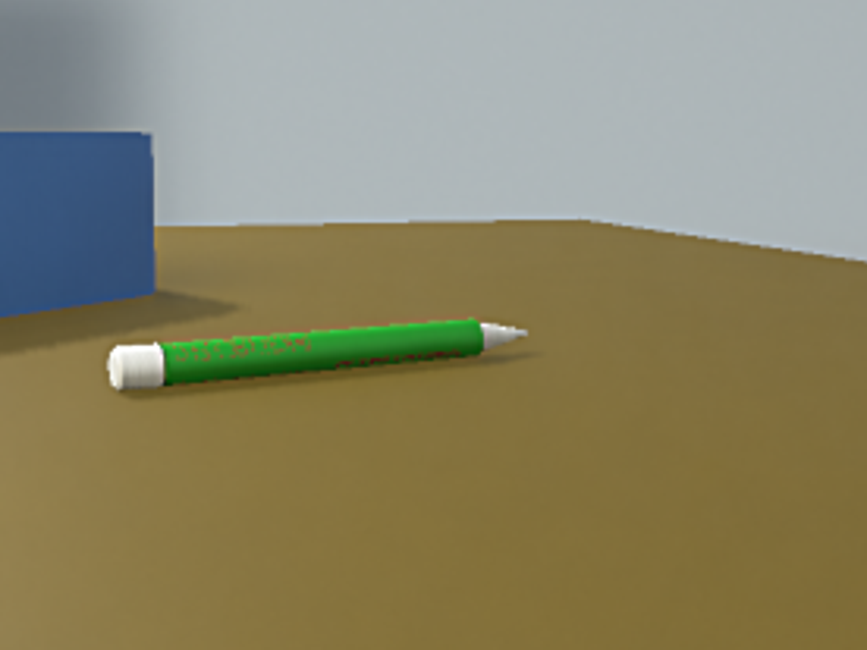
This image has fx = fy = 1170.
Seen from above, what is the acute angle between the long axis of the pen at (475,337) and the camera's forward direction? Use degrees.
60
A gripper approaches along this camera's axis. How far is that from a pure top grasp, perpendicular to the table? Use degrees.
81
